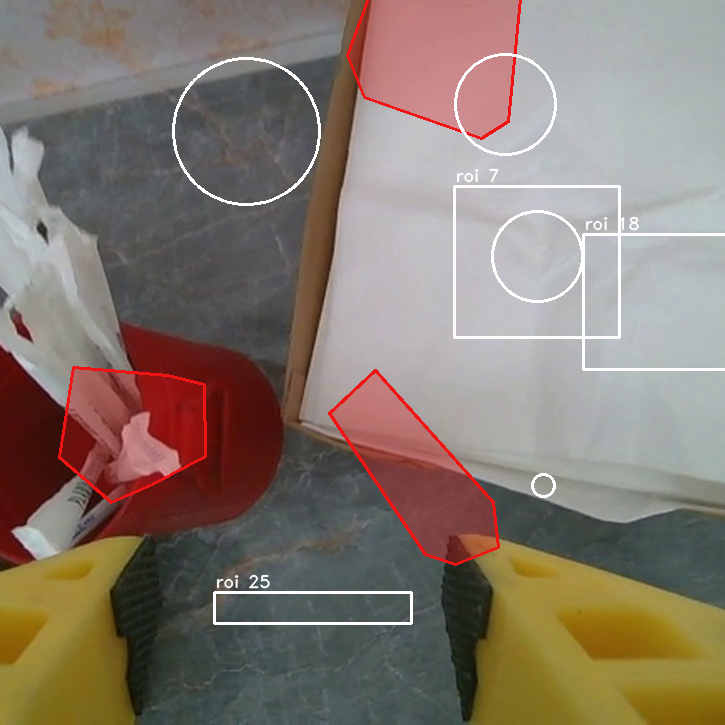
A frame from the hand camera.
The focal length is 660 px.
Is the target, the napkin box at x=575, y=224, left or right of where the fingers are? right
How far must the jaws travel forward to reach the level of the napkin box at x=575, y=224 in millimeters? about 167 mm
